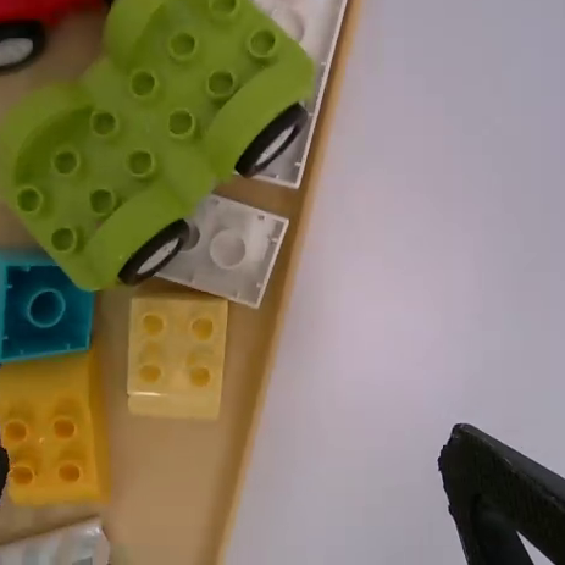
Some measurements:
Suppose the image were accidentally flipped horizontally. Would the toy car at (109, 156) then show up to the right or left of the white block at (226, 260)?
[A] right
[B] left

A

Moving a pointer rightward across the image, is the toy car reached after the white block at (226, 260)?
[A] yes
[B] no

B

